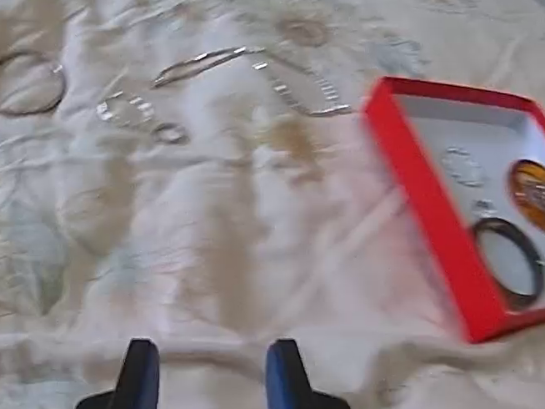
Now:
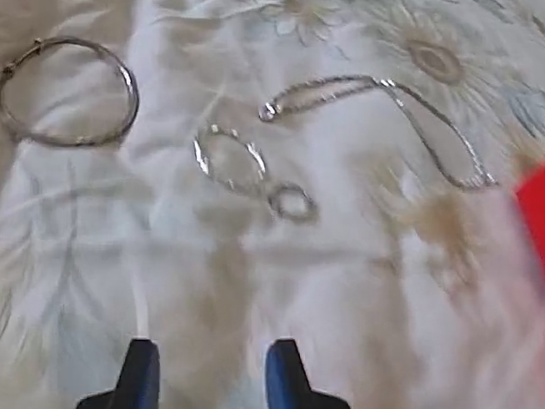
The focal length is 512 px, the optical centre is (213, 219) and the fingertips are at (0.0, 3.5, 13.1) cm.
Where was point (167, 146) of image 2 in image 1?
[83, 108]
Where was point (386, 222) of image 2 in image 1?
[241, 140]
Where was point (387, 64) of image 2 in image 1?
[253, 39]
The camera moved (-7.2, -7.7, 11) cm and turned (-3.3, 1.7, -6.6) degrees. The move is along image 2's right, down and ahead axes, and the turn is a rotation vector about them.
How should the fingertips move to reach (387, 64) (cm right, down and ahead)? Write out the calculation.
Same point in image 1: (253, 39)
Lens distortion: too large to triangulate
Depth by eye ~ 31.0 cm
Right of the camera ~ 11.3 cm
Down from the camera ~ -10.1 cm
Offset = (right, down, depth) - fingertips = (11.3, -10.1, 31.0) - (0.0, 3.5, 13.1) = (11.3, -13.6, 17.9) cm
Would the fingertips close on that exact spot? no
